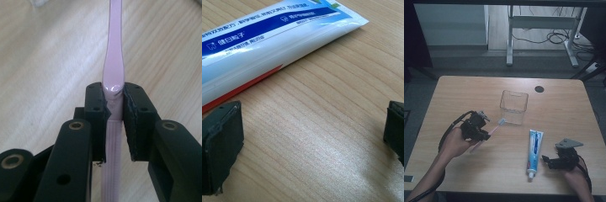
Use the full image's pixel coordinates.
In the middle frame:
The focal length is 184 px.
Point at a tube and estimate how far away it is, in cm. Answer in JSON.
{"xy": [246, 46], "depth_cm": 10.1}
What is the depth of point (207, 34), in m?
0.101
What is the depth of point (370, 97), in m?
0.116
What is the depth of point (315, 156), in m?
0.100
